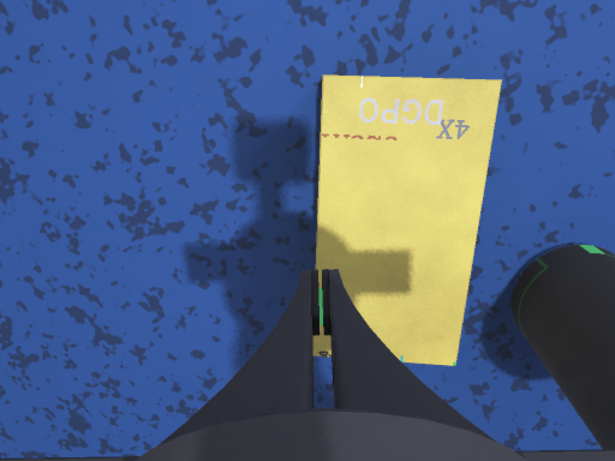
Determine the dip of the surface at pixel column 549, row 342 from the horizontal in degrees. 90
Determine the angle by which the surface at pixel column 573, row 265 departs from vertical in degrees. 0
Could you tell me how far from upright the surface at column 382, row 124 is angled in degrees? 90
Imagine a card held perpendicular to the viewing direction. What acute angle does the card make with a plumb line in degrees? 71
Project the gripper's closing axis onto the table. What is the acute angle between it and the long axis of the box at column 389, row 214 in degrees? 86
